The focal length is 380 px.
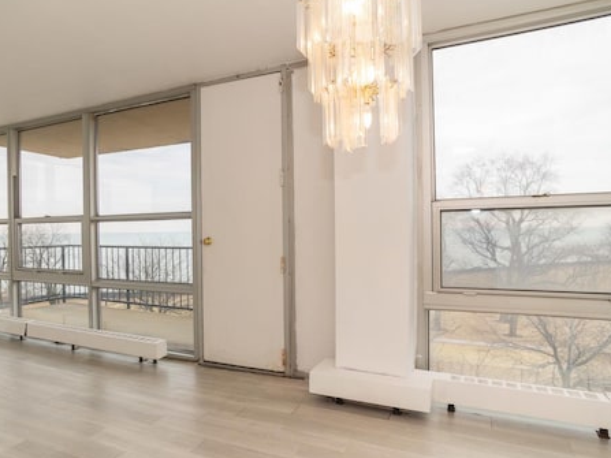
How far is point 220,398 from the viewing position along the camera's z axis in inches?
111

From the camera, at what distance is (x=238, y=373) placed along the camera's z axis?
10.9ft

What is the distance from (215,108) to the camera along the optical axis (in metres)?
3.53

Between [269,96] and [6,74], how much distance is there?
243cm

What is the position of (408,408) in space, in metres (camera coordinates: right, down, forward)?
(0.65, 1.17, 2.53)

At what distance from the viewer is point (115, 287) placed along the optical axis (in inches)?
161

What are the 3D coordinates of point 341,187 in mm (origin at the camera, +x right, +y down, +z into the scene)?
(247, -302, 2814)

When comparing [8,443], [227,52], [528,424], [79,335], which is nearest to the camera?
[8,443]

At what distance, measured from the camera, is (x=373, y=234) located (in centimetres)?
271

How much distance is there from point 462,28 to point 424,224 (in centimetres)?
143

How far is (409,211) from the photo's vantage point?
2.64 m

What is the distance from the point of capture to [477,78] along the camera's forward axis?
292 cm

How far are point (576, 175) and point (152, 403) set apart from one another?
11.0ft

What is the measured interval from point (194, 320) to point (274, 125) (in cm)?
201

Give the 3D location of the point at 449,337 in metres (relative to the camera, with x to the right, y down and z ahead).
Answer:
(1.07, 0.82, 2.97)

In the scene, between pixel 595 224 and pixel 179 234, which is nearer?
pixel 595 224

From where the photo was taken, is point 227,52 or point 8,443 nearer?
point 8,443

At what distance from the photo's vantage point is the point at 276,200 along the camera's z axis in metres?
3.32

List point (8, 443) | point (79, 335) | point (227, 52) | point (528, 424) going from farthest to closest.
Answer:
point (79, 335) → point (227, 52) → point (528, 424) → point (8, 443)

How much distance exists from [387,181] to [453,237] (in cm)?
72

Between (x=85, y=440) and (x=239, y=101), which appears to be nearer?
(x=85, y=440)

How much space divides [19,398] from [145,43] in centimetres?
289

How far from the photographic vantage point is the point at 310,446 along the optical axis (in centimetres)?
221
